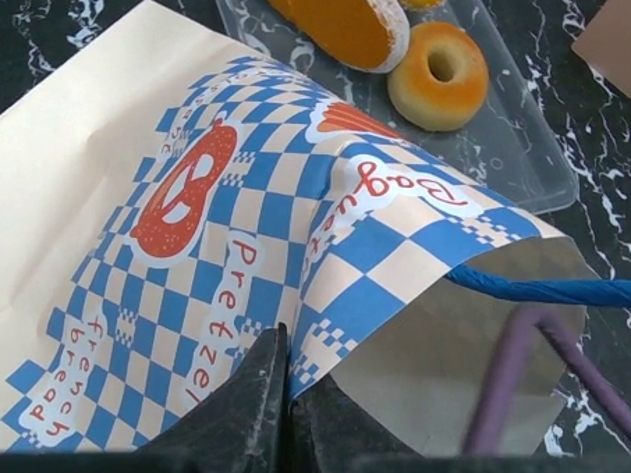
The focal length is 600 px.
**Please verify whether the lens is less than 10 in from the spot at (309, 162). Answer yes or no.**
Yes

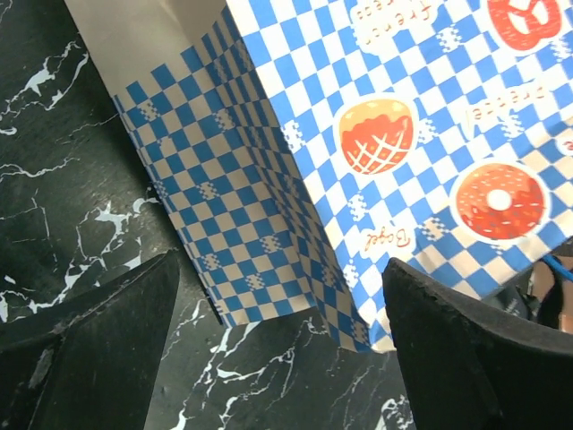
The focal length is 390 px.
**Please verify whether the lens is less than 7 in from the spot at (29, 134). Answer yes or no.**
No

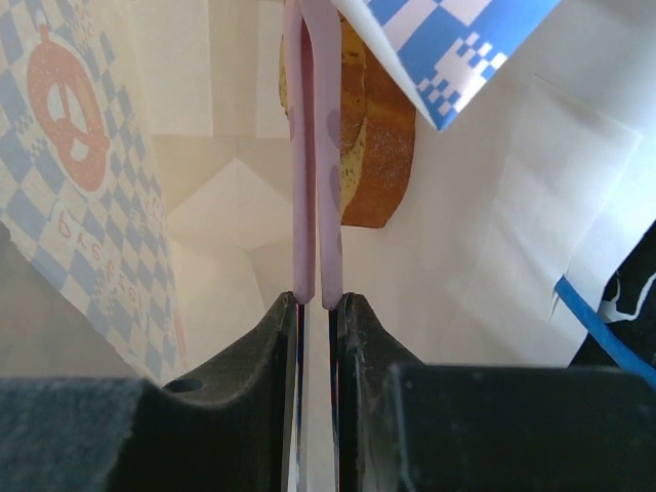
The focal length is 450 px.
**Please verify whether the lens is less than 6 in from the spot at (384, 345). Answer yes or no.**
Yes

